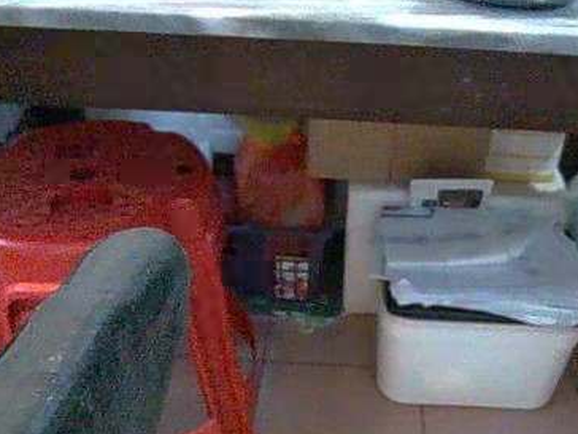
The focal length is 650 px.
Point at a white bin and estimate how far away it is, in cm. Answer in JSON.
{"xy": [477, 333], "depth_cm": 99.4}
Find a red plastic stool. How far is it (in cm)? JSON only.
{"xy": [97, 194], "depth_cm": 74.9}
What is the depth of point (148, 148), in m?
0.839
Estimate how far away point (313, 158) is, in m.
1.089
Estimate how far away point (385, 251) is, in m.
1.000
